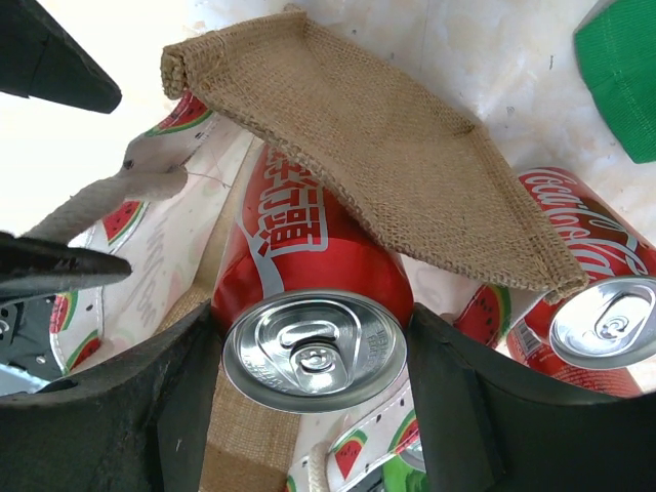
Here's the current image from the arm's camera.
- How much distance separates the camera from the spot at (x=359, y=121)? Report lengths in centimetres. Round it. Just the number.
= 19
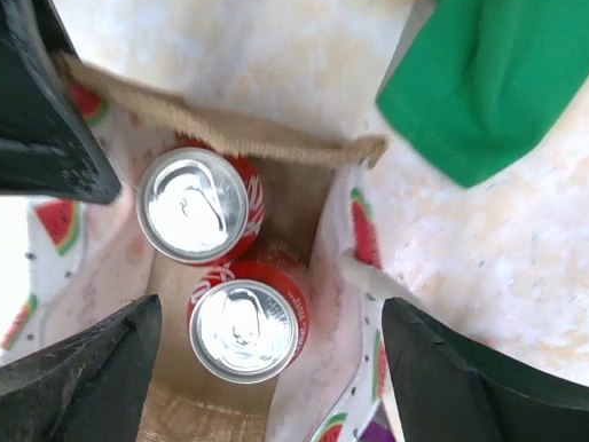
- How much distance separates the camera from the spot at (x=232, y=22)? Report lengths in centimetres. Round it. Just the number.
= 32
